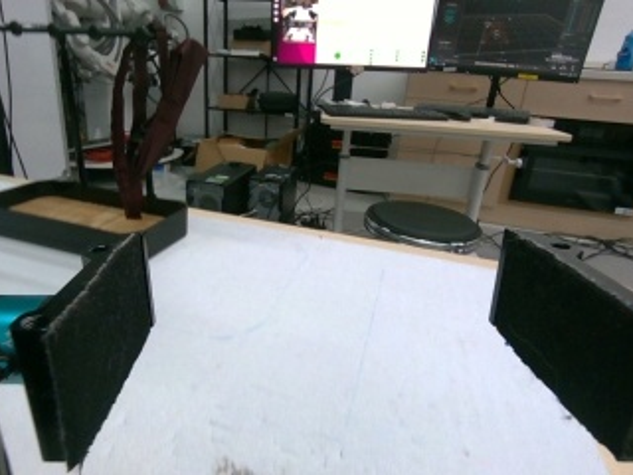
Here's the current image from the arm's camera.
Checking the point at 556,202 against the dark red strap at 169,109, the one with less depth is the dark red strap at 169,109.
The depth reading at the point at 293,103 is 3.11 metres.
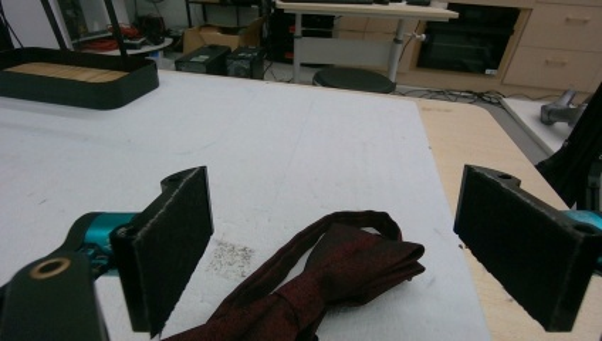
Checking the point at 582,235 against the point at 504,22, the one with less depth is the point at 582,235.
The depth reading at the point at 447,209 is 0.22 metres.
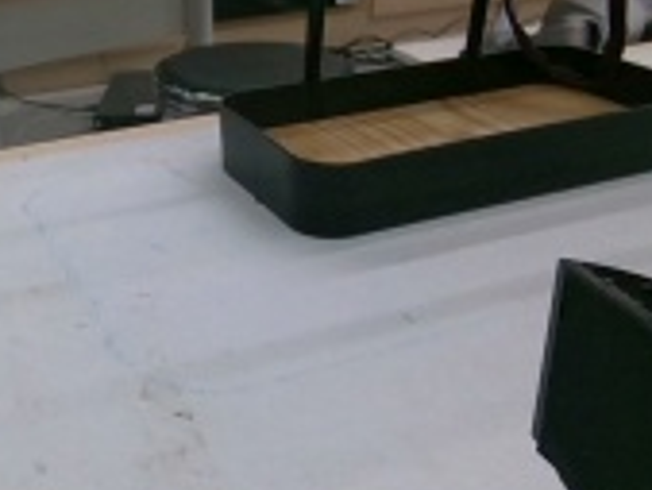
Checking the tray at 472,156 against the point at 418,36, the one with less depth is the tray at 472,156.
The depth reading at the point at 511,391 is 0.26 metres.
